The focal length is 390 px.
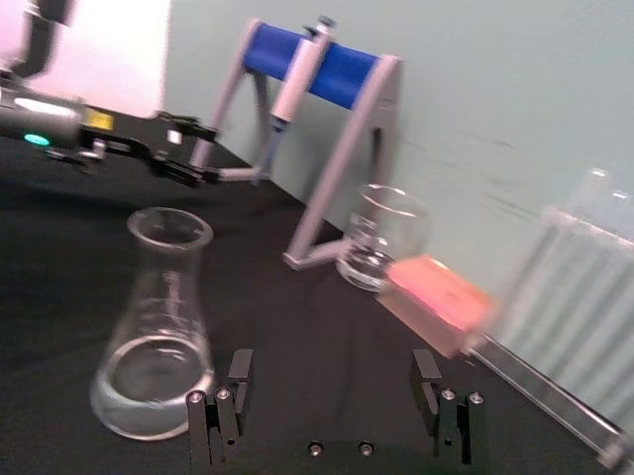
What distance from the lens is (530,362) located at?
0.452 m

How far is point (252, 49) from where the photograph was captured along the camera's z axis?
0.601 m

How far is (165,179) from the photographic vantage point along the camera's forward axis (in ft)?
2.102

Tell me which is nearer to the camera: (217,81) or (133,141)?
(133,141)

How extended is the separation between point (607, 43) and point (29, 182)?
686 mm

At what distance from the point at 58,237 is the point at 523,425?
519 millimetres

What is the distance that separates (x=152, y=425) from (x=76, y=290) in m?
0.176

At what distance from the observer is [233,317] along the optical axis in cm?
39.6

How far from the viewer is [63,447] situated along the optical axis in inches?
9.72

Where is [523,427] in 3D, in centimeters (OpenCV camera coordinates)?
(19.7, 18.0, 36.5)

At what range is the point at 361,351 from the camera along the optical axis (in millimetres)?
400

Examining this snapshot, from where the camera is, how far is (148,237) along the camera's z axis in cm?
23.5

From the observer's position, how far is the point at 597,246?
384 mm

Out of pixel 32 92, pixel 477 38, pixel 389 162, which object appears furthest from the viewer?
pixel 389 162

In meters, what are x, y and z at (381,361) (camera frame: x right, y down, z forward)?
(0.068, 0.126, 0.395)

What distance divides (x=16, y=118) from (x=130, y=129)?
99 millimetres

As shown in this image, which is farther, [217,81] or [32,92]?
[217,81]

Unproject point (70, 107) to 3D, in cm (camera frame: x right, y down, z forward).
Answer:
(-24.4, -13.1, 38.6)

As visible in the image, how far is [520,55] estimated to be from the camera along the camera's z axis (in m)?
0.421

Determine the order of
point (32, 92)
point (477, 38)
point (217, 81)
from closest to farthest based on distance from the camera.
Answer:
point (32, 92) → point (477, 38) → point (217, 81)

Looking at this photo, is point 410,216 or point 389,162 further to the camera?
point 389,162

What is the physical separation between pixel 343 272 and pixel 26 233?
1.216 feet

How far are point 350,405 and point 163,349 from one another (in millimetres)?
168
